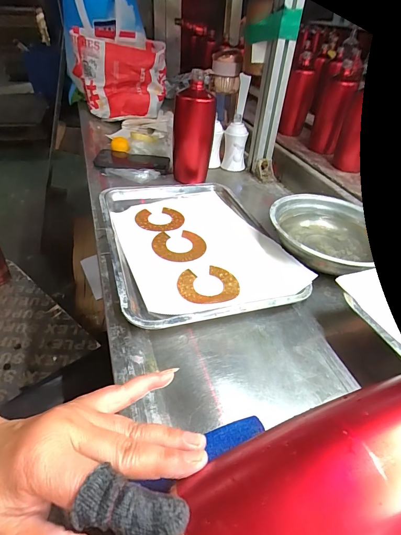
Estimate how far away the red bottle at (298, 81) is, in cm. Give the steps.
Endpoints: (312, 28), (289, 136)
Actual size ≈ 32.1 cm
Size in the image = sqrt((312 - 289)^2 + (136 - 28)^2) = 110 px
Focal length ≈ 310 px
Distance = focal length * actual size / size in the image = 310 * 32.1 / 110 = 90.5 cm
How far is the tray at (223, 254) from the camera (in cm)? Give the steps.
Endpoints: (114, 274), (317, 274)
Actual size ≈ 32.3 cm
Size in the image = 317 - 114 = 203 px
Distance = focal length * actual size / size in the image = 310 * 32.3 / 203 = 49.3 cm
